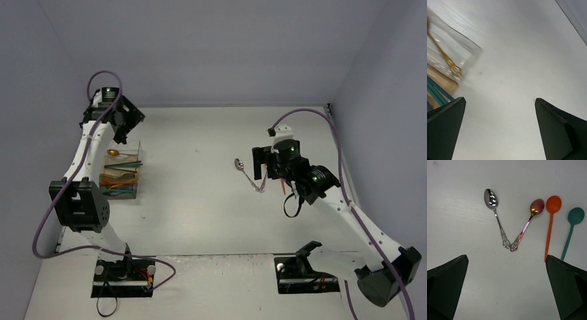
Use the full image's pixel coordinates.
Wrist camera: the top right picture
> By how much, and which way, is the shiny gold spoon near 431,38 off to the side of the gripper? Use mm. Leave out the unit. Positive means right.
-150
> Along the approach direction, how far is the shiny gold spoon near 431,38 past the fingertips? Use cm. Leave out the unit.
16.8
